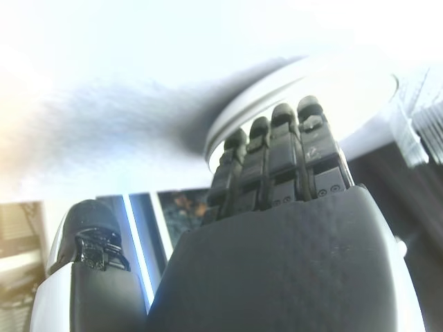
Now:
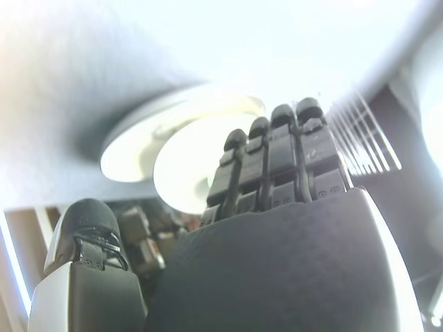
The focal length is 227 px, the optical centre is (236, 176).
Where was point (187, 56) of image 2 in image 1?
[302, 18]
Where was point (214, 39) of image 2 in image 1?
out of view
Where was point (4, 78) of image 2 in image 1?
[123, 69]
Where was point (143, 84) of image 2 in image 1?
[249, 61]
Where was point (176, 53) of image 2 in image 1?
[290, 16]
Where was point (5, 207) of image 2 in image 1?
[127, 193]
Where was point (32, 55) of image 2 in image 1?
[146, 40]
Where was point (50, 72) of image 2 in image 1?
[163, 57]
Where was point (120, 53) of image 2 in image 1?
[229, 26]
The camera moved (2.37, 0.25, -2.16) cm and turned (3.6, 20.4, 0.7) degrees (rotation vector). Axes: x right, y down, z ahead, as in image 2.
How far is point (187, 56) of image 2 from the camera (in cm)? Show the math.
Match in image 1: (302, 18)
Lens distortion: small
Without the rotation = (302, 18) rotated by (-3.6, -20.4, -0.7) degrees = (217, 43)
Parallax in x = 217 - 187 = 30 px
Pixels from centre = 217 - 236 = -19 px
Depth = (focal length · move right - pixels from centre · move ahead) / parallax = (227 · 2.37 - (-19) · (-2.16)) / 30 = (537.99 - 41.04) / 30 = 496.95 / 30 = 16.6 cm
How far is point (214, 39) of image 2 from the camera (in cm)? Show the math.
Match in image 1: out of view, so can't triangulate
Depth by eye ≈ 16.4 cm
